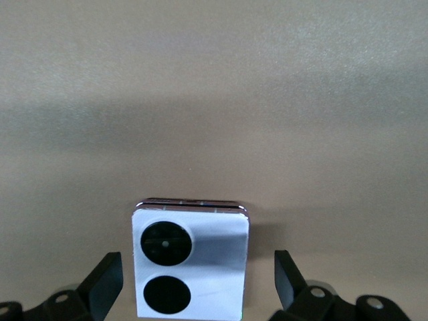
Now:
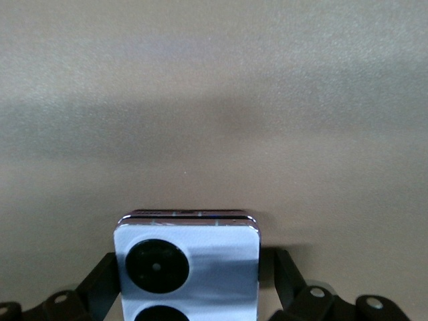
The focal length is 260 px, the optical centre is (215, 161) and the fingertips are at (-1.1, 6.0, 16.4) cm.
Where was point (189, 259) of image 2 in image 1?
[192, 238]
